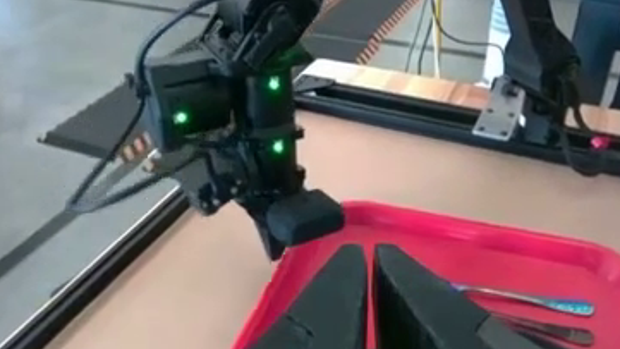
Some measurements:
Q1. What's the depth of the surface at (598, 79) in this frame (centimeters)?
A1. About 125.4 centimeters.

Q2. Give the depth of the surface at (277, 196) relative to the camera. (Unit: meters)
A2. I'd say 0.512 meters.

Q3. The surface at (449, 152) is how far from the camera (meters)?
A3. Roughly 0.844 meters.

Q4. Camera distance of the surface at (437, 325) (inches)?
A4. Somewhere near 2.8 inches.

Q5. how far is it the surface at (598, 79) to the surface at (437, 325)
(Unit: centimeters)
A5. About 136.7 centimeters apart.

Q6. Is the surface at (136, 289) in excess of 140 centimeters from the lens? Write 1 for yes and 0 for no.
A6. 0

